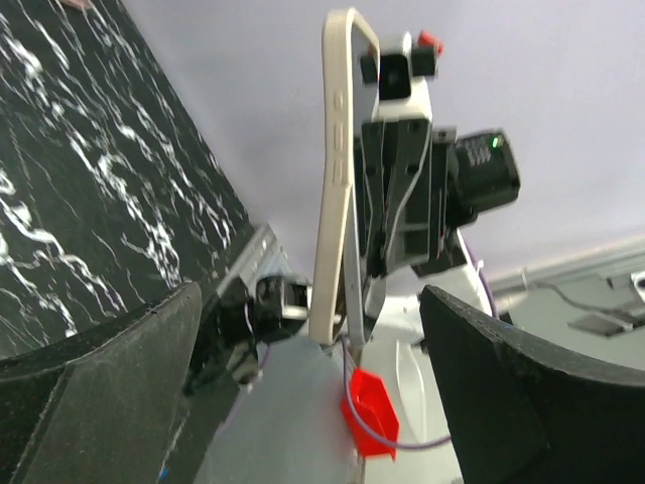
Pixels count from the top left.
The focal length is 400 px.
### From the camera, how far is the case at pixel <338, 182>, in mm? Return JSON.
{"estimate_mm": 167}

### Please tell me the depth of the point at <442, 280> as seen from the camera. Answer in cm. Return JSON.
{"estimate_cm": 46.3}

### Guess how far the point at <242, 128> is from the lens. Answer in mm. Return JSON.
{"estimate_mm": 734}

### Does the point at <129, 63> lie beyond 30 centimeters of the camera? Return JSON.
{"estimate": true}

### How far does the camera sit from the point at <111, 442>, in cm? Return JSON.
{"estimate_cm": 8.4}

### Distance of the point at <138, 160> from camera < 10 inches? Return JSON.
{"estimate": false}

